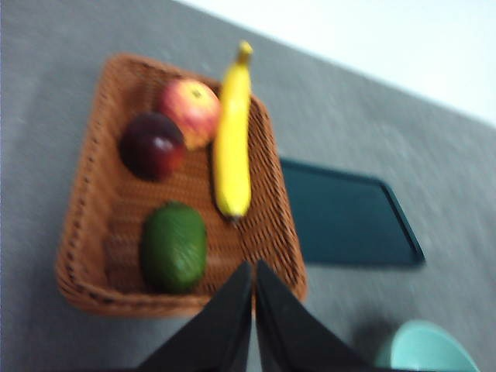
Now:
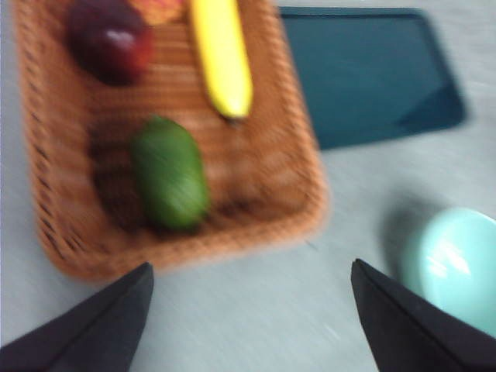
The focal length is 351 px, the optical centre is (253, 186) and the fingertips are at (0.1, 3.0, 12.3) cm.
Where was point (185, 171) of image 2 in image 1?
[194, 241]
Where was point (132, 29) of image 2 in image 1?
[174, 139]
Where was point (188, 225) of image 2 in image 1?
[185, 287]
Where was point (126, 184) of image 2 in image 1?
[131, 253]
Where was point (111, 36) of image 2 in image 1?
[158, 141]
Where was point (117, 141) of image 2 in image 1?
[133, 221]
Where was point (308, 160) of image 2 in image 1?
[291, 252]
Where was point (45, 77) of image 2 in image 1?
[99, 158]
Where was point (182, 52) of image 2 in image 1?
[200, 169]
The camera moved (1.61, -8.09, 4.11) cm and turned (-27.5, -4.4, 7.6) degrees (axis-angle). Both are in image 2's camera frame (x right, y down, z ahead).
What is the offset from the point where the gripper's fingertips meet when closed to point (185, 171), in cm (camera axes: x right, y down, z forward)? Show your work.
In image 1: (194, 241)
Lens distortion: small
Without the rotation = (194, 241) rotated by (27.5, 4.4, -7.6) degrees = (217, 75)
Parallax in y = 75 - 171 = -96 px
Pixels from centre = 75 - 186 = -111 px
Depth = (focal length · move down - pixels from centre · move ahead) / parallax = (351 · (-8.09) - (-111) · 4.11) / (-96) = (-2839.59 - (-456.21)) / (-96) = -2383.38 / (-96) = 24.8 cm
Right of the camera = (x - centre x) · depth / focal length = (185 - 253) · 24.8 / 351 = -4.8 cm
Down from the camera = (y - centre y) · depth / focal length = (171 - 186) · 24.8 / 351 = -1.1 cm
Offset = (right, down, depth) - fingertips = (-4.8, -1.1, 24.8) - (0.1, 3.0, 12.3) = (-4.9, -4.1, 12.5) cm
Would closing now pinch that exact spot? no
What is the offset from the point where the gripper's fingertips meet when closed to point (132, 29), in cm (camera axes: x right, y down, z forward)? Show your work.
In image 1: (174, 139)
Lens distortion: small
Without the rotation = (174, 139) rotated by (27.5, 4.4, -7.6) degrees = (170, -45)
Parallax in y = -45 - 29 = -74 px
Pixels from centre = -45 - 186 = -231 px
Depth = (focal length · move down - pixels from centre · move ahead) / parallax = (351 · (-8.09) - (-231) · 4.11) / (-74) = (-2839.59 - (-949.41)) / (-74) = -1890.18 / (-74) = 25.5 cm
Right of the camera = (x - centre x) · depth / focal length = (132 - 253) · 25.5 / 351 = -8.8 cm
Down from the camera = (y - centre y) · depth / focal length = (29 - 186) · 25.5 / 351 = -11.4 cm
Offset = (right, down, depth) - fingertips = (-8.8, -11.4, 25.5) - (0.1, 3.0, 12.3) = (-8.9, -14.4, 13.2) cm
Would closing now pinch that exact spot? no
